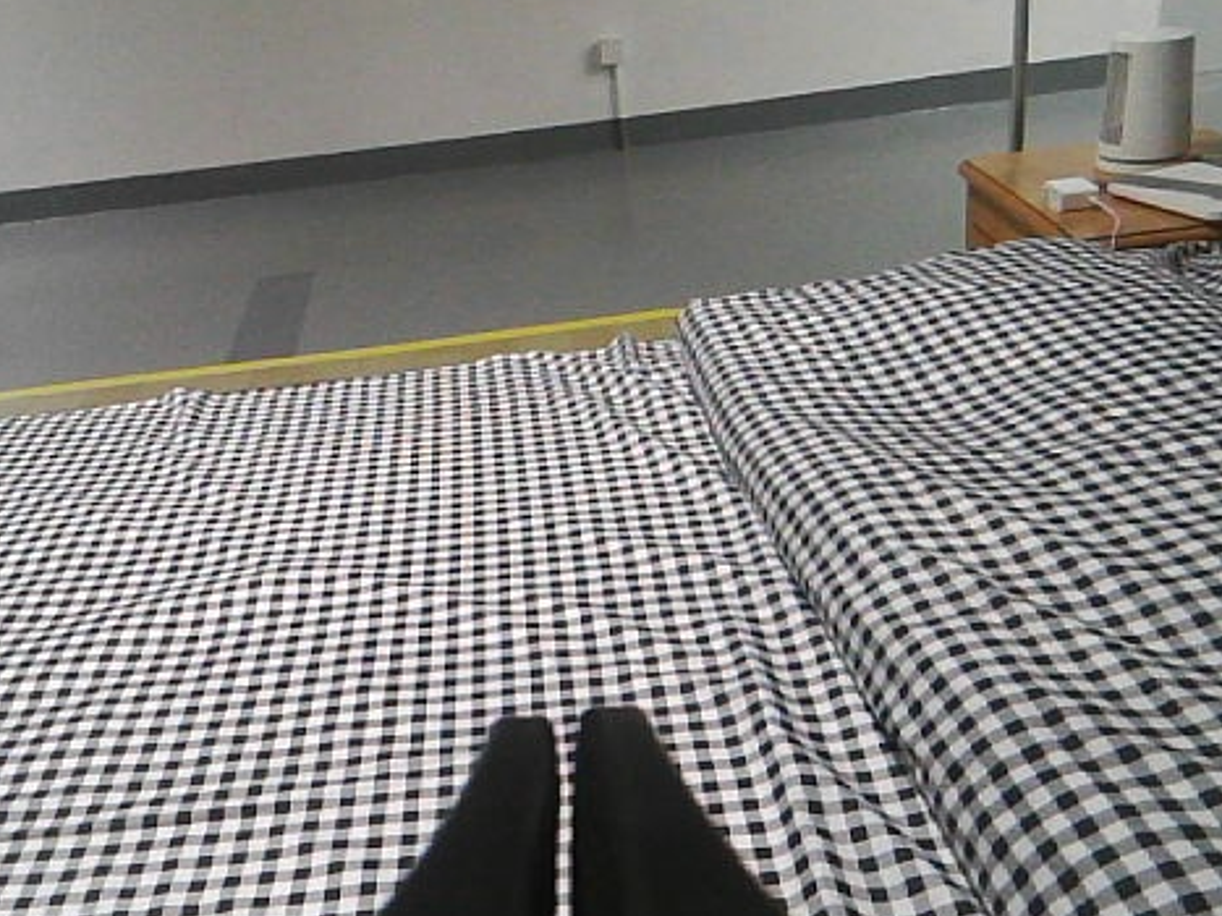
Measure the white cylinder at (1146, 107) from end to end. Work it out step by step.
Actual size ≈ 18.0 cm
Edge pixels: (1145, 164), (1149, 31)
Size in pixels = √((1149 - 1145)² + (164 - 31)²) = 133 px
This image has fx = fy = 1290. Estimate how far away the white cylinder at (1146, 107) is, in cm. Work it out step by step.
Distance = focal length · actual size / size in pixels = 1290 · 18.0 / 133 = 174.6 cm
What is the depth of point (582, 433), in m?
1.276
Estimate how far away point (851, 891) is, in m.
0.694
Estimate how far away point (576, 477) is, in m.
1.185
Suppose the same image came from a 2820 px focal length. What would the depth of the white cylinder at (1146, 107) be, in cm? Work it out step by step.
Distance = focal length · actual size / size in pixels = 2820 · 18.0 / 133 = 381.7 cm
